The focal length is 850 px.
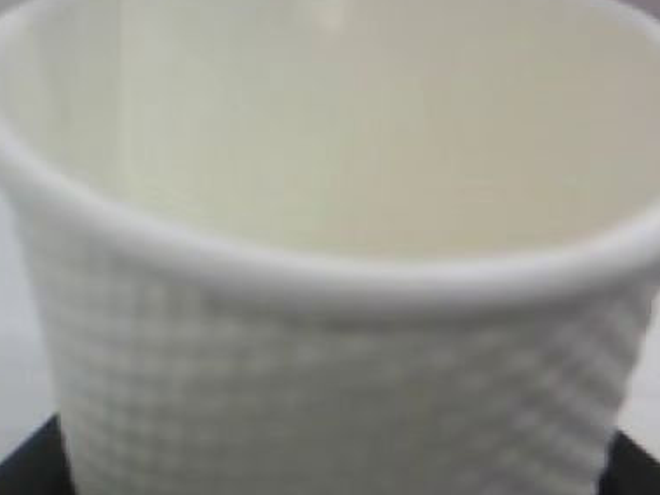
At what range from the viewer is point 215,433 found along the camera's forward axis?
0.07 m

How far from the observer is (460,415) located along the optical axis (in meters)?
0.06

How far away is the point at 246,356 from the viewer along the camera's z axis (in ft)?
0.20

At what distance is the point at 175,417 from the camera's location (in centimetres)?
6.6

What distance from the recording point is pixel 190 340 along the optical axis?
0.06 metres

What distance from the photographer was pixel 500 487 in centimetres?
7.0

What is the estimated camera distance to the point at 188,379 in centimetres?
6.3
